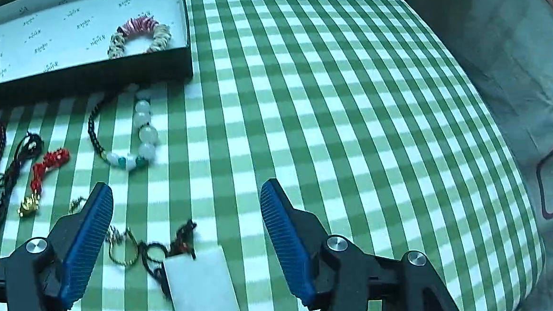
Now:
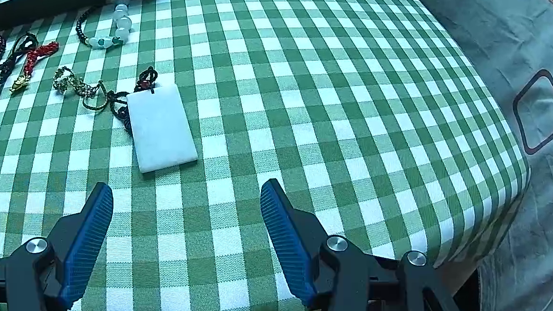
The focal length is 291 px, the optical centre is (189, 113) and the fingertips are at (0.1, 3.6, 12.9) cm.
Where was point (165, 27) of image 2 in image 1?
[199, 142]
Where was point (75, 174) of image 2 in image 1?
out of view
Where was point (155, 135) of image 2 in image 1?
[199, 309]
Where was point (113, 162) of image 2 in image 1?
out of view
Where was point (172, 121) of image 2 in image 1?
[218, 295]
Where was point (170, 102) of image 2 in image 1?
[215, 272]
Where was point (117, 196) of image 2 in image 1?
out of view
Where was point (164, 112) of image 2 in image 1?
[208, 283]
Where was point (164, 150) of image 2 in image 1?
out of view
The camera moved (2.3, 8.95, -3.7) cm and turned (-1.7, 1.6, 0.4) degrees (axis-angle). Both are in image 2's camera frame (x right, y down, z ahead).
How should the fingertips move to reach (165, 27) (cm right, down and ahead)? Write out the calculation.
In image 1: (199, 142)
Lens distortion: small
Without the rotation = (199, 142) rotated by (1.7, -1.6, -0.4) degrees = (191, 133)
Disparity in y = 133 - 27 = 106 px
Pixels from centre = 133 - 113 = 20 px
Depth = (focal length * move down - pixels from centre * move ahead) / disparity = (291 * 8.95 - 20 * (-3.7)) / 106 = (2604.45 - (-74)) / 106 = 2678.45 / 106 = 25.3 cm
Right of the camera ≈ -2.2 cm
Down from the camera ≈ -7.7 cm
Offset = (right, down, depth) - fingertips = (-2.2, -7.7, 25.3) - (0.1, 3.6, 12.9) = (-2.3, -11.3, 12.4) cm
Between the fingers? no
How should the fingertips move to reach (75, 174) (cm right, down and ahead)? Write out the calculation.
In image 1: out of view, so can't triangulate
Depth by eye ≈ 16.9 cm
Right of the camera ≈ -7.2 cm
Down from the camera ≈ 3.8 cm
Offset = (right, down, depth) - fingertips = (-7.2, 3.8, 16.9) - (0.1, 3.6, 12.9) = (-7.3, 0.2, 4.0) cm
Between the fingers? no
